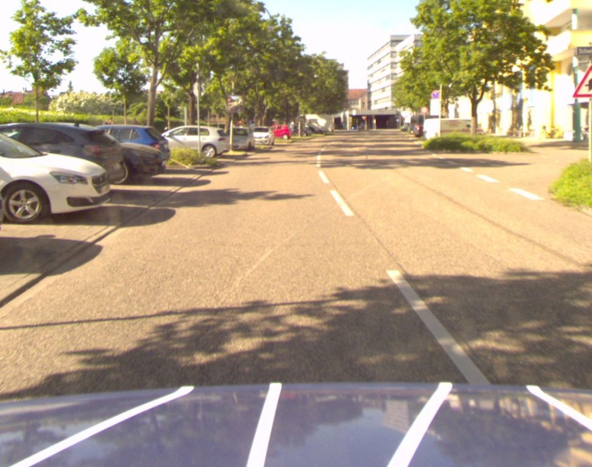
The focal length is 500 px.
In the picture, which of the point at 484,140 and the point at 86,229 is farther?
the point at 484,140

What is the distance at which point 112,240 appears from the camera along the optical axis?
7.60 meters

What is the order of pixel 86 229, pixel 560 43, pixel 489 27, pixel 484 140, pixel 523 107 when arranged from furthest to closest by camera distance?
pixel 523 107
pixel 560 43
pixel 489 27
pixel 484 140
pixel 86 229

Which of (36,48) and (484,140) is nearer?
(36,48)

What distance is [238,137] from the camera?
29.4m

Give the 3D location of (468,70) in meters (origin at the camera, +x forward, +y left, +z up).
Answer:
(26.69, -9.40, 8.90)

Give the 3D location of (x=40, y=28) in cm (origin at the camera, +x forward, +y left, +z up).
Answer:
(1741, 967, 760)

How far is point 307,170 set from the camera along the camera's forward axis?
53.2 ft

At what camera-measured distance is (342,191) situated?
11.5 meters

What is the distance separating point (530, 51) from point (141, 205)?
2512cm

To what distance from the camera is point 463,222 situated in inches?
324

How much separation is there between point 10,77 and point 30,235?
1357cm

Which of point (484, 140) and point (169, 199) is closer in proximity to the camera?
point (169, 199)

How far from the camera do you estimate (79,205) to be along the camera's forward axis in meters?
7.80

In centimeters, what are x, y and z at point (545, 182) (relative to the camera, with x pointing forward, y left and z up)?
(1375, -665, 143)

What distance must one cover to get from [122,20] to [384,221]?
11.6 m

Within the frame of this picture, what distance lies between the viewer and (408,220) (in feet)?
27.6

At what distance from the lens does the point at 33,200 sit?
7.52 metres

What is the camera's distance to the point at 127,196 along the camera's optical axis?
11461 mm

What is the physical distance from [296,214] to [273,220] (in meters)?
0.59

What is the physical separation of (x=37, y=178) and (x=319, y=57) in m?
50.6

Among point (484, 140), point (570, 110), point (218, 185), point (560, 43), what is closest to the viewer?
point (218, 185)

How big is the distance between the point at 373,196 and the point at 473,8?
21253 millimetres
